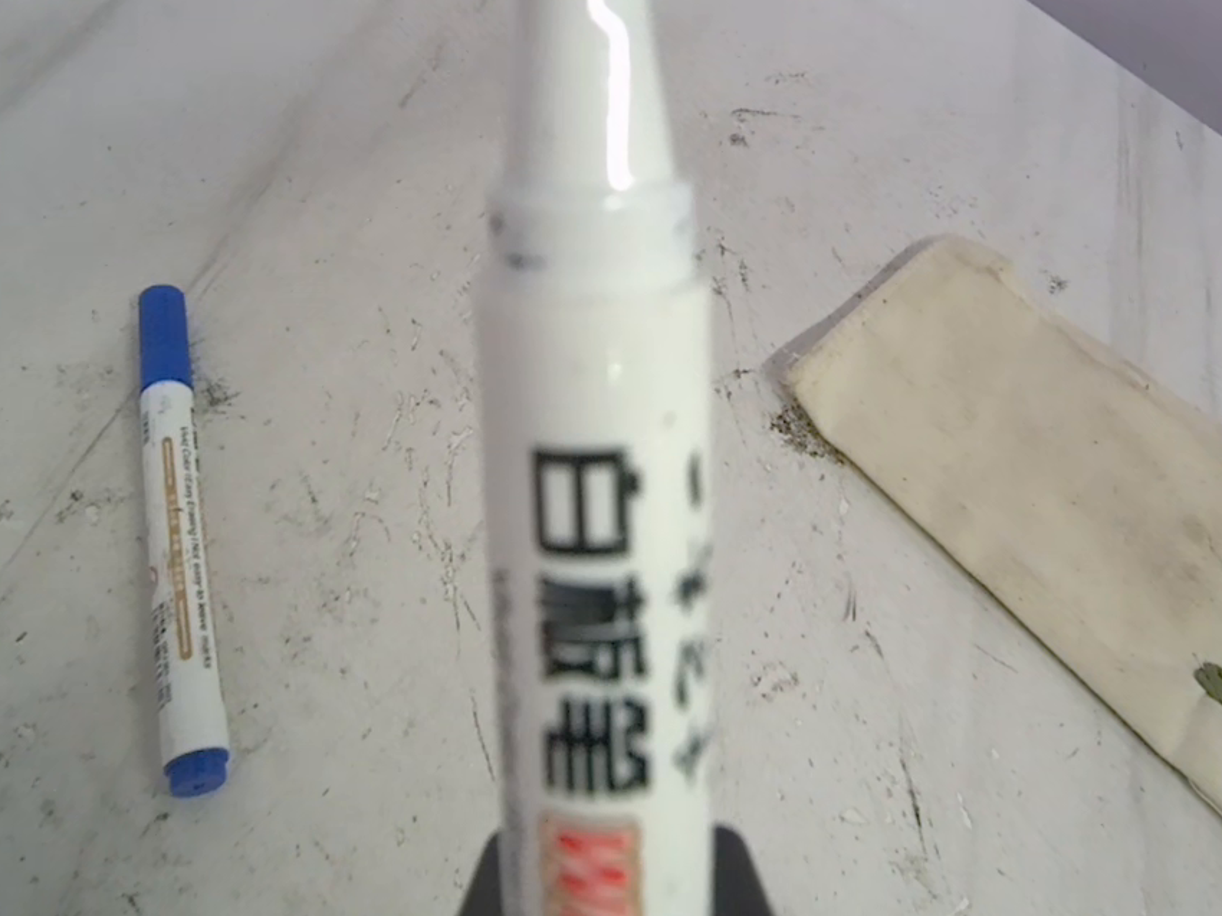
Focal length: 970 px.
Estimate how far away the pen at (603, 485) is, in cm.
5.2
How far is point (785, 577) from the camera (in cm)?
29.4
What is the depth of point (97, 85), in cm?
34.8
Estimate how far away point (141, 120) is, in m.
0.343
